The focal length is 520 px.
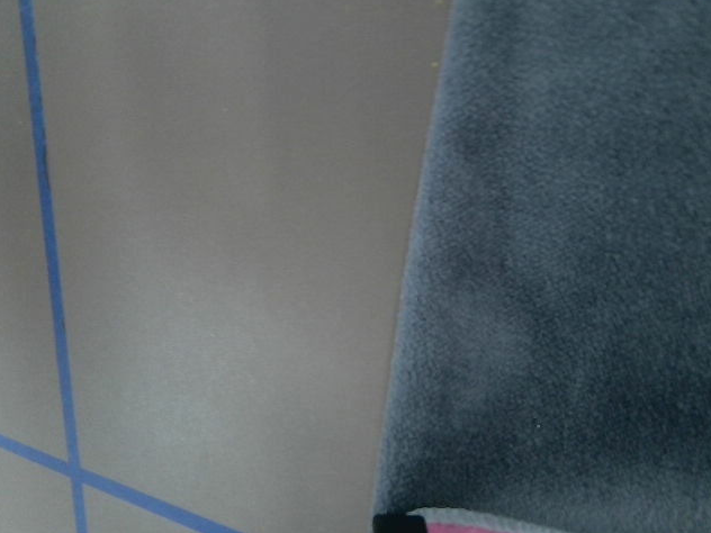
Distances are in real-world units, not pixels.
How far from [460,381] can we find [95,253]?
0.712 ft

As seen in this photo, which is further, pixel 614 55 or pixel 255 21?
pixel 255 21

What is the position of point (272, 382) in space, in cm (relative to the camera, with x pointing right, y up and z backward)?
(-4.1, -5.7, -25.5)

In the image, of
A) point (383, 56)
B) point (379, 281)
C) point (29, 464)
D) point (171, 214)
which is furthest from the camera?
point (29, 464)

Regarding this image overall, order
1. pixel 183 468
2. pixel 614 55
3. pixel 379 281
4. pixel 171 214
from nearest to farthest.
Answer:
pixel 614 55 → pixel 379 281 → pixel 171 214 → pixel 183 468

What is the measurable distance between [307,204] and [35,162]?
175mm

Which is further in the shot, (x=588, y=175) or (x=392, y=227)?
(x=392, y=227)

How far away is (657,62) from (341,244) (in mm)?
129

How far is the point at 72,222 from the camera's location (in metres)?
0.29

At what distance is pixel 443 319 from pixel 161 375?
18.1 centimetres

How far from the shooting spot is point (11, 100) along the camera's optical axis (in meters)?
0.29

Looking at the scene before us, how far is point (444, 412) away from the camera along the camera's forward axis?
17.4cm

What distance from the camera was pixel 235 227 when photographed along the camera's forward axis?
0.24m

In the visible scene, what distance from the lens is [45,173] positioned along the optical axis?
28.9 centimetres

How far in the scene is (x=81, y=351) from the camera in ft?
1.02

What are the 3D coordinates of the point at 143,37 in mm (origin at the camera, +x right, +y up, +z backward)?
(-98, 106, -238)

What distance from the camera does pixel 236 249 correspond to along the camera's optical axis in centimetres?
24.6

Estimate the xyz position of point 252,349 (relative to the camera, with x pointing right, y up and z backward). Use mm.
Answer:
(-51, -41, -256)

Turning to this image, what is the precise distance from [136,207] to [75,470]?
19.3 cm

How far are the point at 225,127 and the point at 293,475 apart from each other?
17.1cm

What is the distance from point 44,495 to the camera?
1.179 feet

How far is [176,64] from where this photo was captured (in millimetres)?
233
